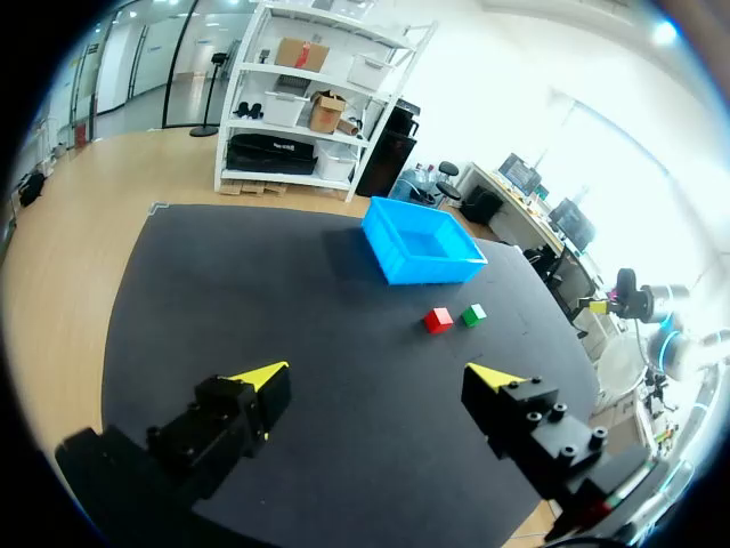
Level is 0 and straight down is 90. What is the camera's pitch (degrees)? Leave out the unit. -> 42
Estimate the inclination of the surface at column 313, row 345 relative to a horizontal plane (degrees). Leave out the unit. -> 0
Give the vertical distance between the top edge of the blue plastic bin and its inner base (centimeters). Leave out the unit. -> 7
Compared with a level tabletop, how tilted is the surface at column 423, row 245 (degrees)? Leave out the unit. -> 1
